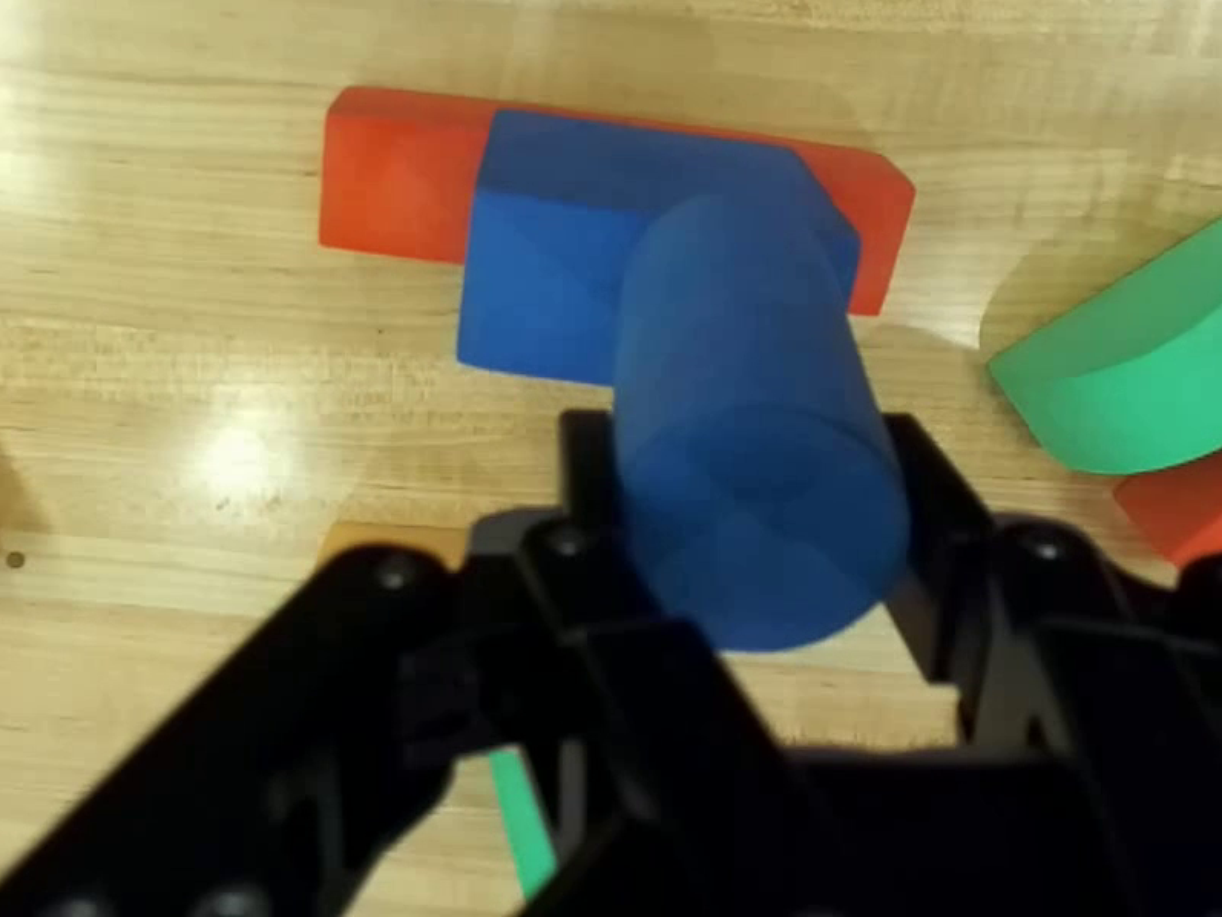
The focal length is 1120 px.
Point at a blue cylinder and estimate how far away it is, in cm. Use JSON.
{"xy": [759, 470], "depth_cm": 14.0}
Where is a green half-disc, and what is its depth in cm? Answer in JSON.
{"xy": [1169, 362], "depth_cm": 29.2}
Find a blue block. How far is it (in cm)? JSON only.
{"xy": [581, 178], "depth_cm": 22.5}
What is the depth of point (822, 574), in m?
0.142
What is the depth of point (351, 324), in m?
0.343
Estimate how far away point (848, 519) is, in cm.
14.0
